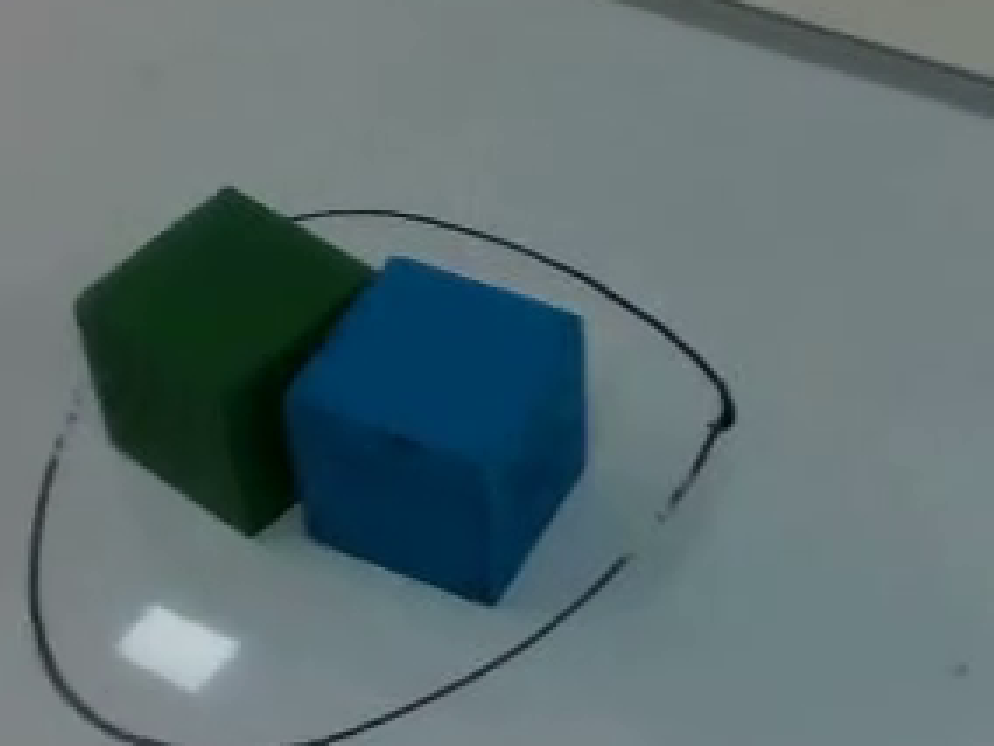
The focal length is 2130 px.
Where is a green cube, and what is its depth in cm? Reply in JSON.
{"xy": [215, 351], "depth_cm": 46.9}
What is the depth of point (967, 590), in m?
0.490
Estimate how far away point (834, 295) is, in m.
0.556
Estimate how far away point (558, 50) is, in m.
0.626
